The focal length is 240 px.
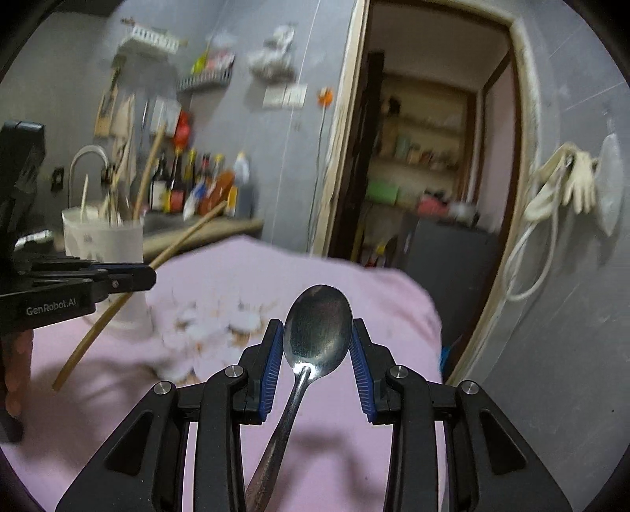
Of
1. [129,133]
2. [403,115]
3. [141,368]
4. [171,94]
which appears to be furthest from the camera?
[403,115]

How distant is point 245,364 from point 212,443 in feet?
0.129

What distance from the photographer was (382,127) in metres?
1.784

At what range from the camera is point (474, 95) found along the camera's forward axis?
1.340 metres

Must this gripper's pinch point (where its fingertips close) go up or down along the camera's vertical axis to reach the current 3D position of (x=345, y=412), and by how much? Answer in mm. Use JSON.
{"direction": "down", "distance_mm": 94}

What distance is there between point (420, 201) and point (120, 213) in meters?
1.920

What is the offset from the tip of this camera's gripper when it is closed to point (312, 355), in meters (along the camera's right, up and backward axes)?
(-0.001, -0.004, 0.027)

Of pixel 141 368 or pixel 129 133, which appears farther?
pixel 129 133

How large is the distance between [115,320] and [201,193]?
2.360 ft

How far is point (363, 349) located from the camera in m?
0.094

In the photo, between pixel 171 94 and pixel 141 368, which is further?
pixel 171 94

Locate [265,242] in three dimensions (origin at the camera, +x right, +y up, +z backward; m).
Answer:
(-0.184, 0.078, -0.930)

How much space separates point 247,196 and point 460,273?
103.6 centimetres

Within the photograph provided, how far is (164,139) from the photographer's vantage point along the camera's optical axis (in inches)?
32.64

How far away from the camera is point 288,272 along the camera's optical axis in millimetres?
455

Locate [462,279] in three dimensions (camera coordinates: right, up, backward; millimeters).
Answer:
(753, -83, -1045)

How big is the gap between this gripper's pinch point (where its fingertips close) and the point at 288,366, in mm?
126

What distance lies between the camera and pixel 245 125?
2.736ft

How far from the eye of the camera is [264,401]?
0.232 ft

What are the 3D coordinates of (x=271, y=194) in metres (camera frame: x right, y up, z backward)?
(-0.153, 0.256, -0.874)

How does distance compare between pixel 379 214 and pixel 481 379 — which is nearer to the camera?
pixel 481 379

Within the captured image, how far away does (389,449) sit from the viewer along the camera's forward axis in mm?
141

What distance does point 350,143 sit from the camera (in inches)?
32.60

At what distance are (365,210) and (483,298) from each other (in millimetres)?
1396

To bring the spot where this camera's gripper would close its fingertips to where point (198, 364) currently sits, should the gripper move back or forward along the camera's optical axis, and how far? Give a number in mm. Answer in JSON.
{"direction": "forward", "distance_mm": 75}

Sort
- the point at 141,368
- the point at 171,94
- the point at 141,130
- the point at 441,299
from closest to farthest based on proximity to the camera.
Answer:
the point at 141,368 < the point at 141,130 < the point at 171,94 < the point at 441,299

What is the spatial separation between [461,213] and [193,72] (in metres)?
1.606
